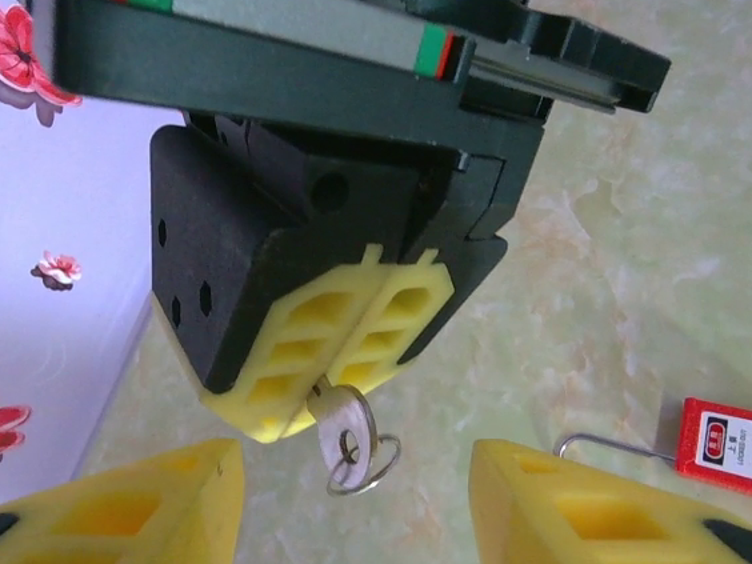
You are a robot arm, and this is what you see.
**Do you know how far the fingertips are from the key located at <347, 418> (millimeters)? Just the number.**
8

